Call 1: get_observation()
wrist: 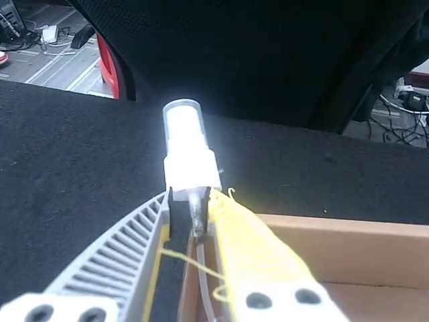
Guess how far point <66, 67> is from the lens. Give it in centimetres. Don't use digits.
one hundred forty-four centimetres
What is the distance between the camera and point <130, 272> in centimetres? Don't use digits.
nine centimetres
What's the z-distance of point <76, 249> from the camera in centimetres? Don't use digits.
eighteen centimetres
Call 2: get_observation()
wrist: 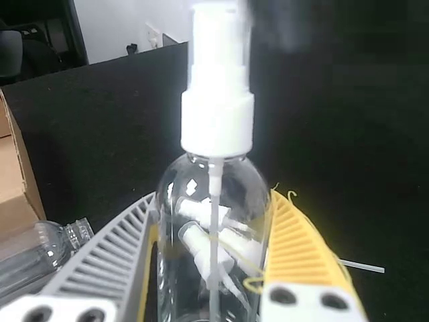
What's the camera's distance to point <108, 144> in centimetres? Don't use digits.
thirty-two centimetres
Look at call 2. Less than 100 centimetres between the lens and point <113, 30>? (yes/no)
no
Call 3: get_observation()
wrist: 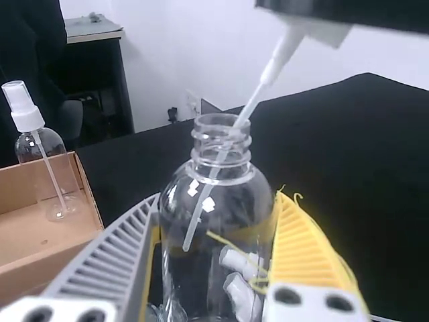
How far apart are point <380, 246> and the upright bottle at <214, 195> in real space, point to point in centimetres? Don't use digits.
twenty-six centimetres
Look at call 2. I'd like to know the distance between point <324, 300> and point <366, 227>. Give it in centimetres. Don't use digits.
twenty centimetres
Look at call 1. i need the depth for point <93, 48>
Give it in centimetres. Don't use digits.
one hundred fifty-three centimetres
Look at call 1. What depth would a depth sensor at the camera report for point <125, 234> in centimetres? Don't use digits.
ten centimetres
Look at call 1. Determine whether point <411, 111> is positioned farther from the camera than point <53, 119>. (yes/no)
yes
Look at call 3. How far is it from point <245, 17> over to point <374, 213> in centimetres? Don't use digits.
one hundred two centimetres
